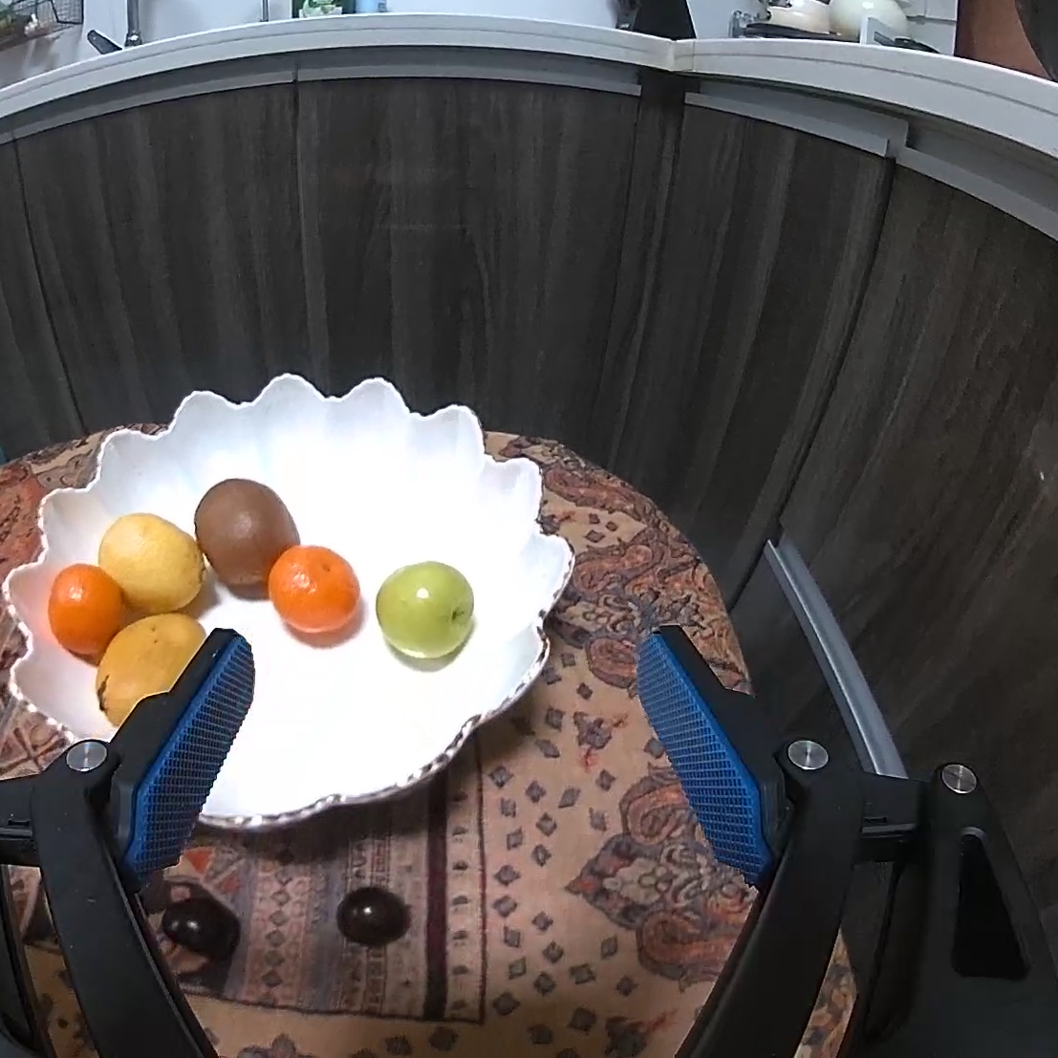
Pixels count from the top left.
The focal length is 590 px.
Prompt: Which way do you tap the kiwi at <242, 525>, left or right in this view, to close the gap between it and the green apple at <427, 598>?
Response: right

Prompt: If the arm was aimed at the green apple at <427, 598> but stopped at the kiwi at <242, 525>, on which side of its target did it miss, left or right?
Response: left

